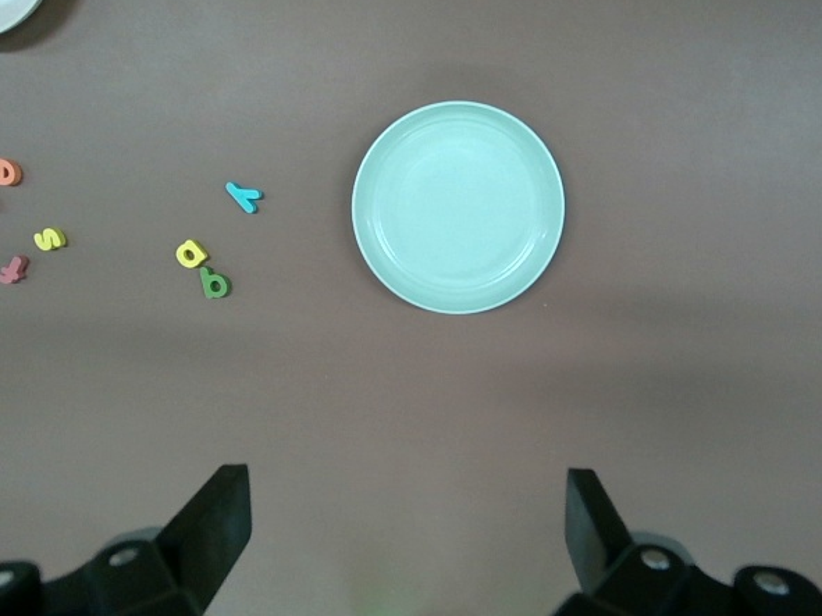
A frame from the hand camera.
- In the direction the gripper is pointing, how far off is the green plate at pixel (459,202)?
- 37.1 centimetres
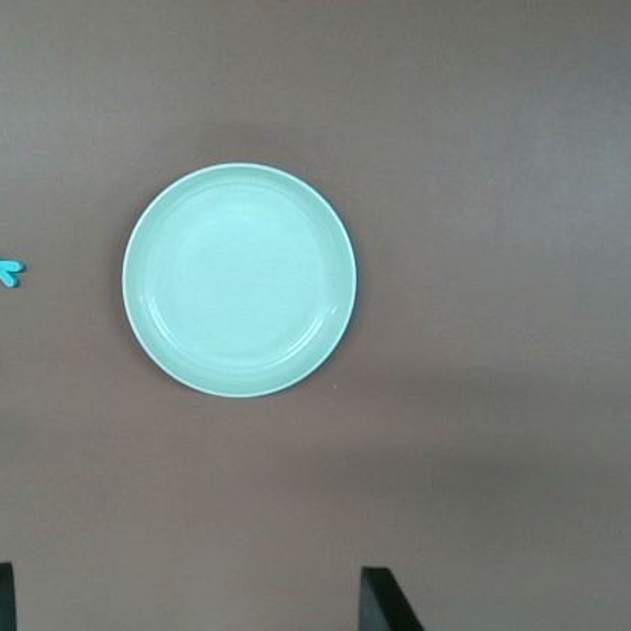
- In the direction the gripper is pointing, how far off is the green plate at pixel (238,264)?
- 36.5 centimetres
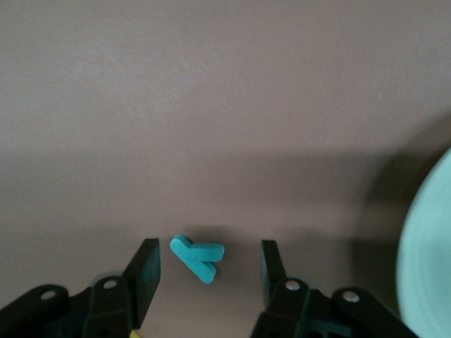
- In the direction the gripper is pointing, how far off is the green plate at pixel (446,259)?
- 1.4 centimetres
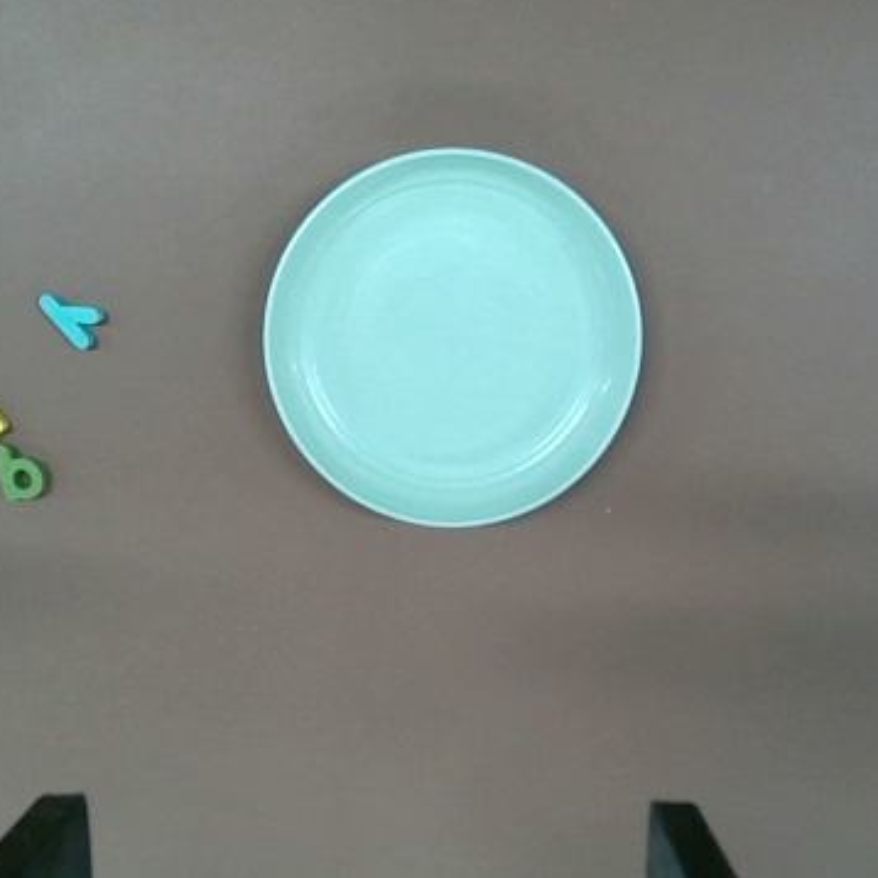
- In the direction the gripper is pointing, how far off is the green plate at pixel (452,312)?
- 36.5 centimetres
